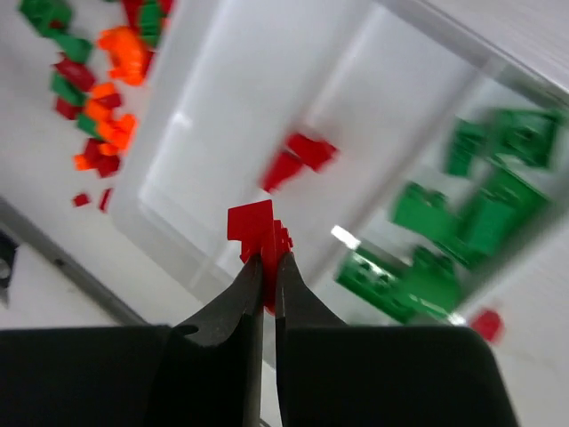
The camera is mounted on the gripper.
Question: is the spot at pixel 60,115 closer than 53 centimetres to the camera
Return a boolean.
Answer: True

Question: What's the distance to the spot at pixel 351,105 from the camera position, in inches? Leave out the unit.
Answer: 9.5

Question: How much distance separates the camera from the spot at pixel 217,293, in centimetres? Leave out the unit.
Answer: 32.6

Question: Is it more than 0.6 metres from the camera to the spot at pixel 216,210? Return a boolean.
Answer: False

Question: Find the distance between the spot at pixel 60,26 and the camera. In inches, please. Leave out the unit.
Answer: 12.1

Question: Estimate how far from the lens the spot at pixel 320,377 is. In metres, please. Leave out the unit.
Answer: 0.031

